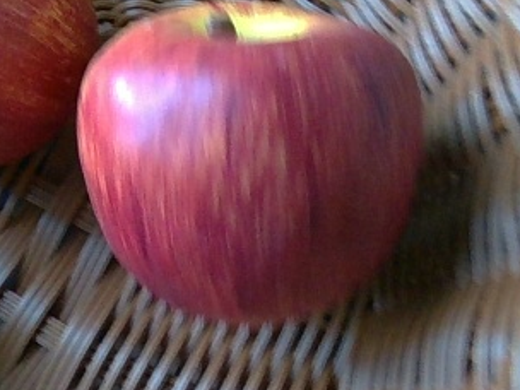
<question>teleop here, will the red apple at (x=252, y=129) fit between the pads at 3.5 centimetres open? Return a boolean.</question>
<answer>false</answer>
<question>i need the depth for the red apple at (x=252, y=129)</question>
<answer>11.9 centimetres</answer>
